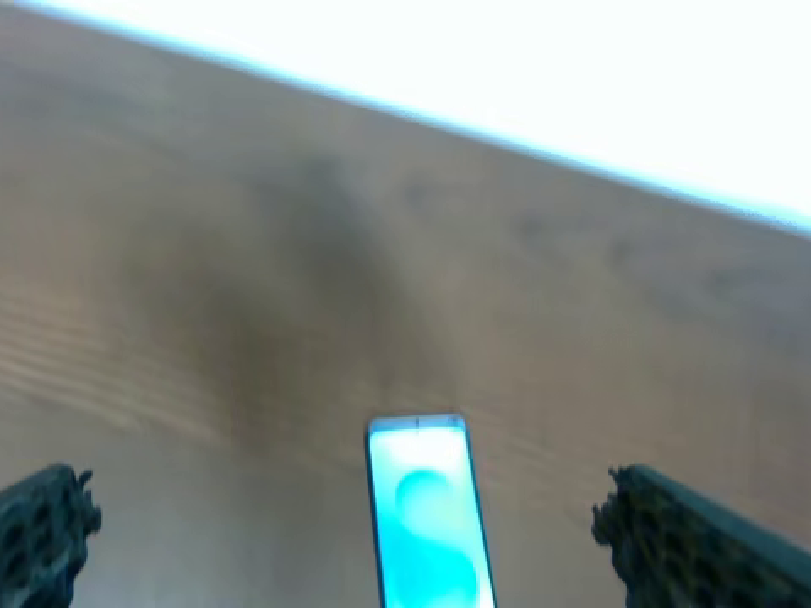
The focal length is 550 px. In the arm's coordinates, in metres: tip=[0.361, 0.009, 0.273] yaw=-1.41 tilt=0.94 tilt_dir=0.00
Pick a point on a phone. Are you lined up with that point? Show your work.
Phone: pixel (423, 480)
Spot straight below the gripper: (239, 557)
Error right in the picture ≈ 0.120 m
Error up in the picture ≈ 0.050 m
Picture right, in the arm's axes = (cos(yaw), sin(yaw)) = (cos(-1.41), sin(-1.41)) = (0.160, -0.987)
Picture up, in the arm's axes = (-sin(yaw), cos(yaw)) = (0.987, 0.160)
Move = error right × picture right + error up × picture up = 0.120 × (0.160, -0.987) + 0.050 × (0.987, 0.160) = (0.069, -0.110) m
New position = tip + move = (0.361, 0.009) + (0.069, -0.110) = (0.430, -0.101) m
Length of the move = √(0.069² + (-0.110)²) = 0.130 m
Lined up (within 0.02 m)? 0.130 ≥ 0.02, so no
